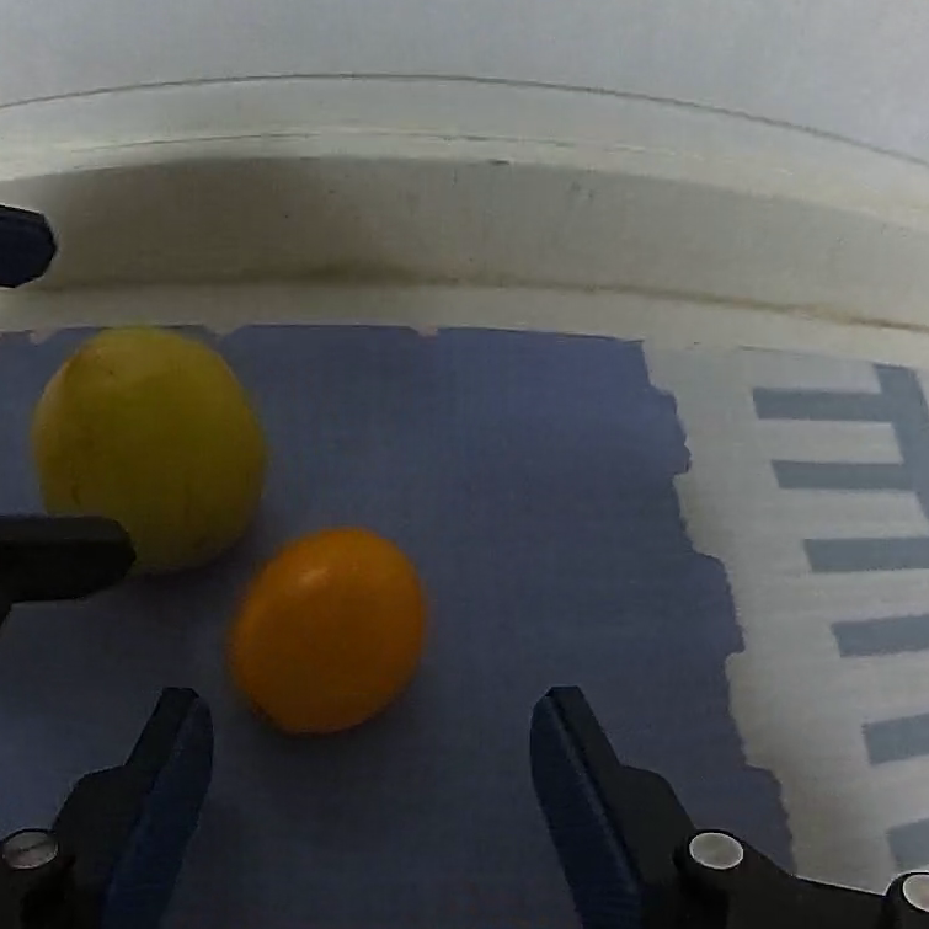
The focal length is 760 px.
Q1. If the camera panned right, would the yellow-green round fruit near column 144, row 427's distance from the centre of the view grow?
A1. yes

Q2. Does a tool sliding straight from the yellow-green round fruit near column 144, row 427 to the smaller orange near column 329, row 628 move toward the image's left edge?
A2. no

